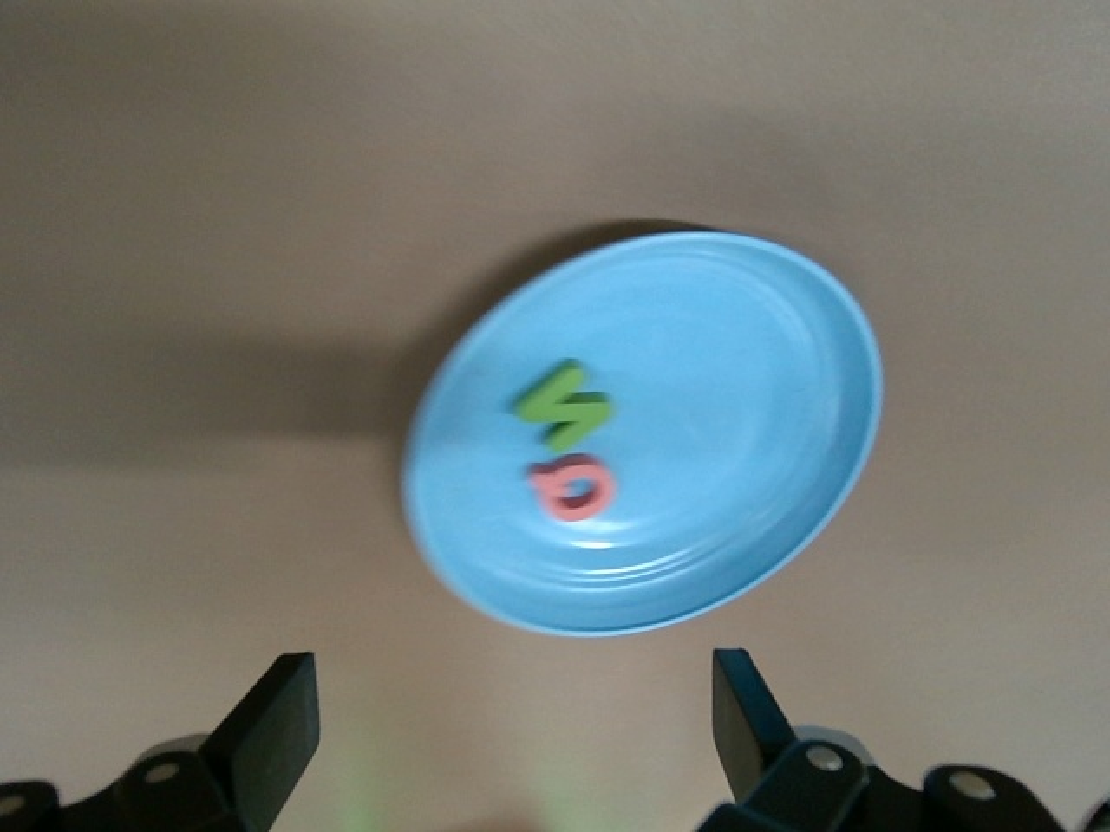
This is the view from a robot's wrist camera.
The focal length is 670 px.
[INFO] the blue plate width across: 0.195 m.
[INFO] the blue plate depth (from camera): 0.288 m.
